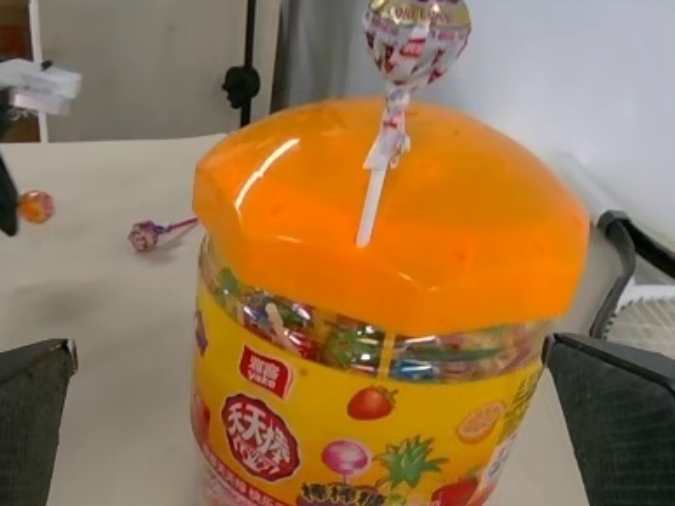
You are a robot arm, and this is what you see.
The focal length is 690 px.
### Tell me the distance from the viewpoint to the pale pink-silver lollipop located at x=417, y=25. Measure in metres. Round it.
0.17

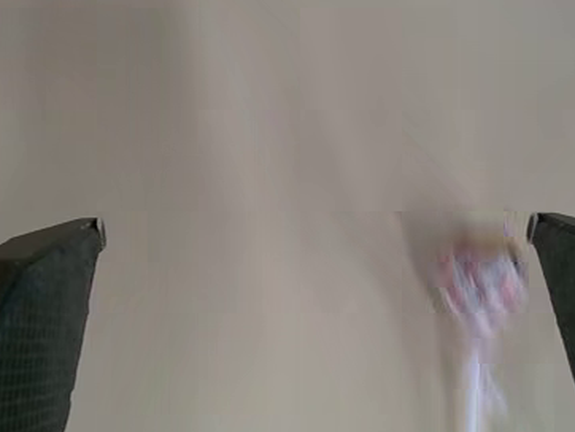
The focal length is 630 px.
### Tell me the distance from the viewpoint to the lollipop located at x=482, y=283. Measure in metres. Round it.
0.19

